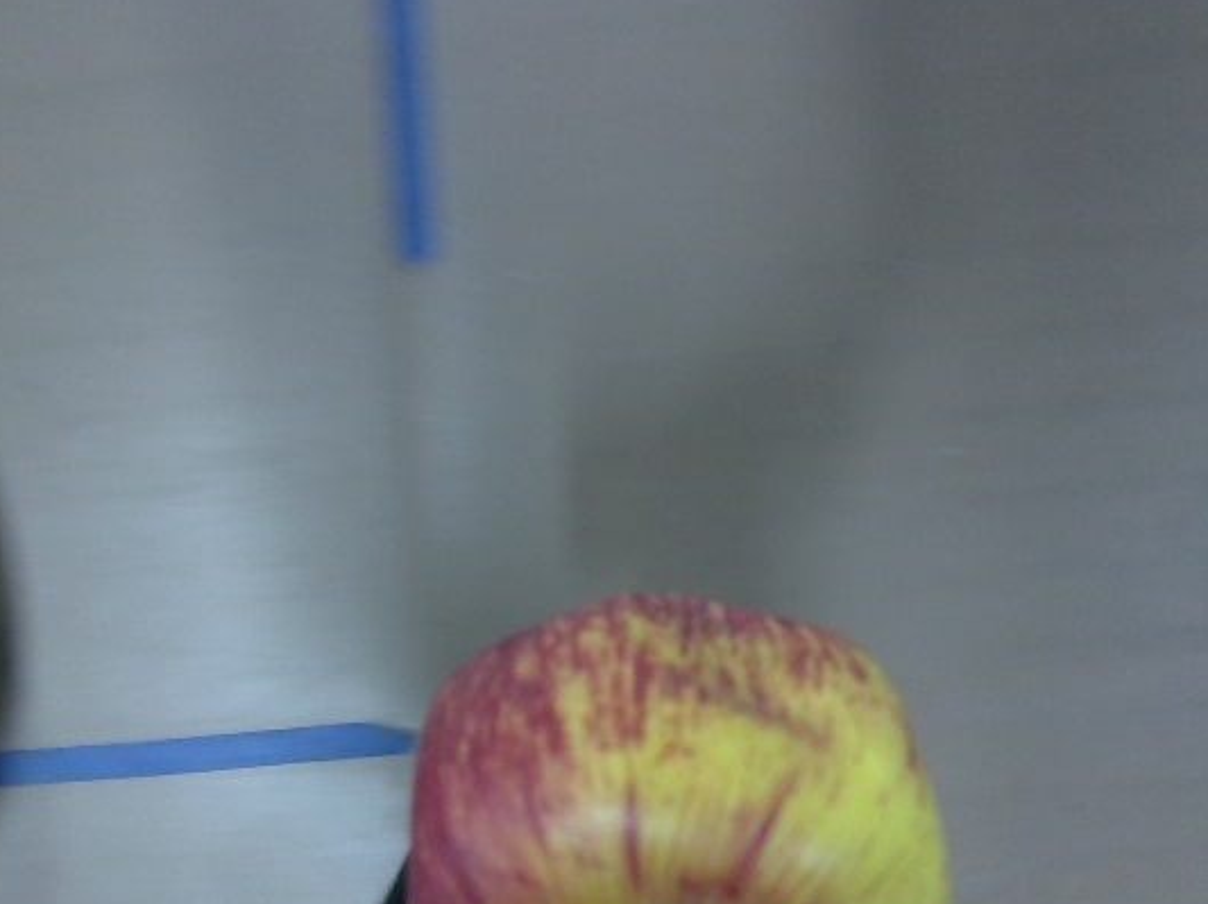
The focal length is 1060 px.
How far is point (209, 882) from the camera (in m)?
0.302
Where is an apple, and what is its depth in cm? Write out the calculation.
Pixel: (676, 864)
Edges: (413, 834), (941, 834)
Size in pixels = 941 − 413 = 528 px
Actual size ≈ 5.7 cm
Depth = focal length × actual size ÷ size in pixels = 1060 × 5.7 ÷ 528 = 11.4 cm
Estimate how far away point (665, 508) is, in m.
0.276
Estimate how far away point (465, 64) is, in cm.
25.3
